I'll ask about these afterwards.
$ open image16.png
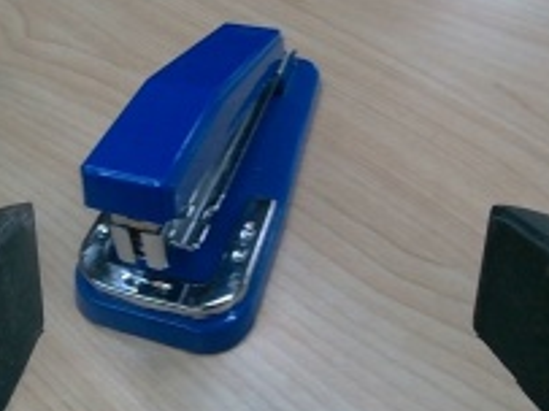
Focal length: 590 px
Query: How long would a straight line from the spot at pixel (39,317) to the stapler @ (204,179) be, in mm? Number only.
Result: 73
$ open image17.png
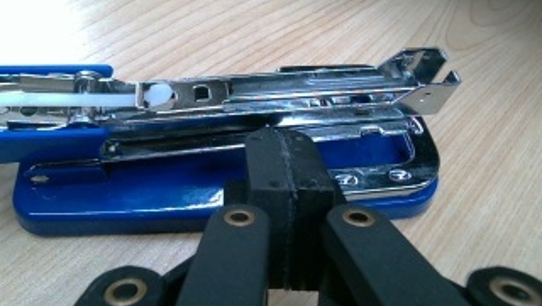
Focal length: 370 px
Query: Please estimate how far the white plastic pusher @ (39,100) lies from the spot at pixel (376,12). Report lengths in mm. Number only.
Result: 164
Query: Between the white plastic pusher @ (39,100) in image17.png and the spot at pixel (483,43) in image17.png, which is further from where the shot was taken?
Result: spot at pixel (483,43) in image17.png
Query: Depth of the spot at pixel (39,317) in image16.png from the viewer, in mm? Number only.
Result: 93
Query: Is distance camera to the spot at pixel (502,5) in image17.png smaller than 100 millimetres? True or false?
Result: False
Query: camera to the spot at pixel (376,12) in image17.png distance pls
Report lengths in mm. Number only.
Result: 193
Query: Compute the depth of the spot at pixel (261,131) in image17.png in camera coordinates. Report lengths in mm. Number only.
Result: 95
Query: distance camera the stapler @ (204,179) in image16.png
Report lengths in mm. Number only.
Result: 159
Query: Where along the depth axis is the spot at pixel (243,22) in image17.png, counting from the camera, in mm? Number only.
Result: 174
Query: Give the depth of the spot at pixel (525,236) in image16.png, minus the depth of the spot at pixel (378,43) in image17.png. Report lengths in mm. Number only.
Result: -92
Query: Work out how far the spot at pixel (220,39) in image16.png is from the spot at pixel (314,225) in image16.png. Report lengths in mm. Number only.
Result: 72
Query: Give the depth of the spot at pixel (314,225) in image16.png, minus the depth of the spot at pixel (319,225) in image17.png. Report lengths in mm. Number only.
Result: 127
